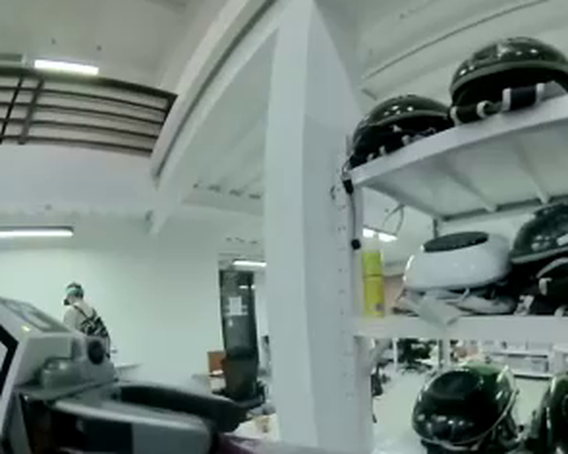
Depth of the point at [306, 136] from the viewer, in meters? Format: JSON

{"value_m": 0.906}

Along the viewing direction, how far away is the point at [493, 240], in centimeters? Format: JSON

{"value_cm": 58.5}

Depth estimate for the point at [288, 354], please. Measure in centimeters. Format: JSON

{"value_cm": 80.7}

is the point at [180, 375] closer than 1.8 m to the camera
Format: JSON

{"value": false}

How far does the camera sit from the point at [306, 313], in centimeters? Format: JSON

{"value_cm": 76.1}

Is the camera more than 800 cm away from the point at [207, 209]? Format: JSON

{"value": false}

